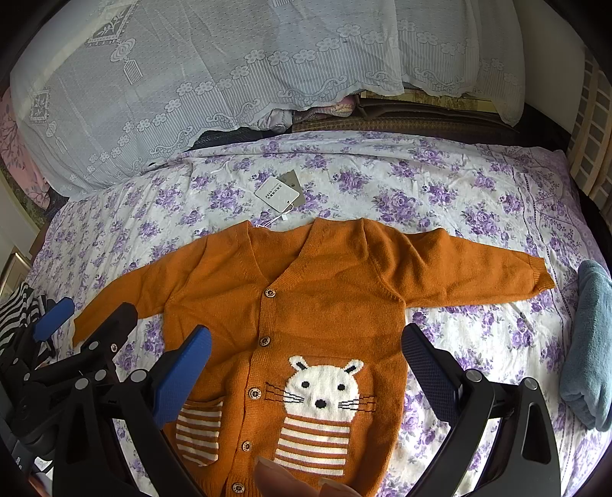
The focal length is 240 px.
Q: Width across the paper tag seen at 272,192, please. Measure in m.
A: Around 0.048m.
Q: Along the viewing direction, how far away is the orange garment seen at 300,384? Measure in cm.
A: Around 20.5cm.
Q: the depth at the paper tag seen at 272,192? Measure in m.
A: Around 0.411m.
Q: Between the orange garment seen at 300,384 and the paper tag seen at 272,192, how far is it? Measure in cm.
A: Around 32.3cm.
